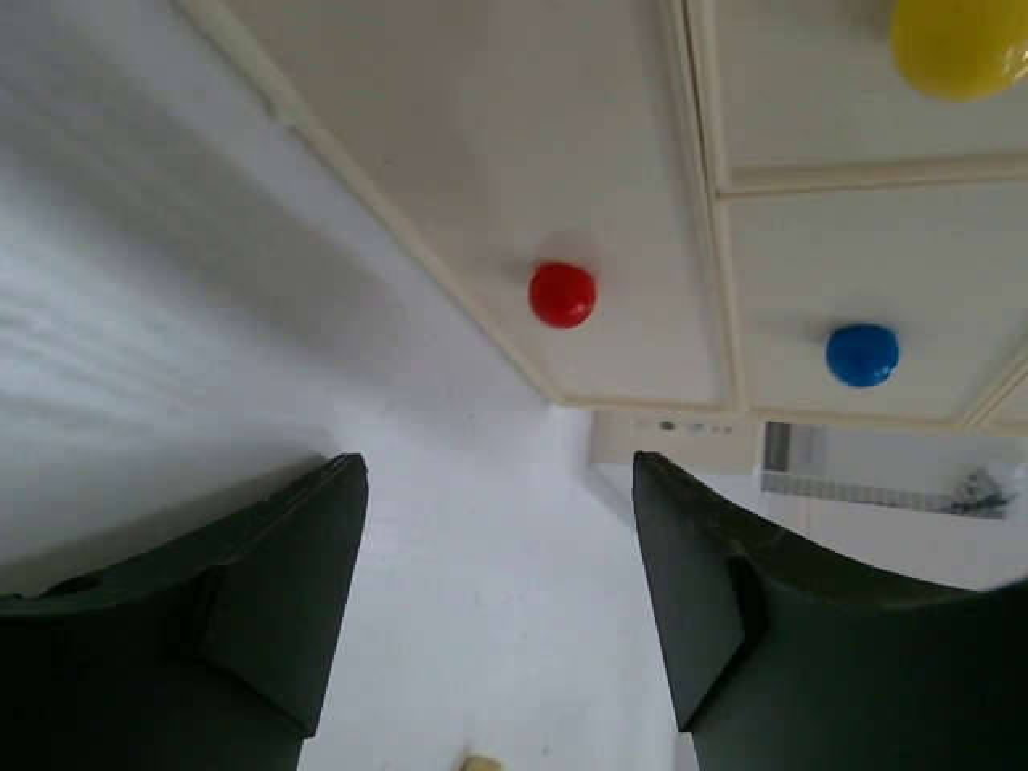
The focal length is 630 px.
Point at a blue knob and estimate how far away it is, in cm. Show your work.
Pixel: (861, 354)
Opposite edges: (862, 325), (862, 387)
Span in the image = 387 - 325 = 62 px
Physical span ≈ 1.8 cm
Depth = focal length * physical span / span in the image = 630 * 1.8 / 62 = 18.3 cm
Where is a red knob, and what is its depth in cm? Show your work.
Pixel: (562, 289)
Opposite edges: (528, 288), (594, 304)
Span in the image = sqrt((594 - 528)^2 + (304 - 288)^2) = 68 px
Physical span ≈ 1.9 cm
Depth = focal length * physical span / span in the image = 630 * 1.9 / 68 = 17.6 cm
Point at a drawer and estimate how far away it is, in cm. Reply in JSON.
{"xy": [922, 264], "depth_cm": 13.8}
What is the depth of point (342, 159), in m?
0.139
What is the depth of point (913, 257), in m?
0.137
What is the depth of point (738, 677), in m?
0.079
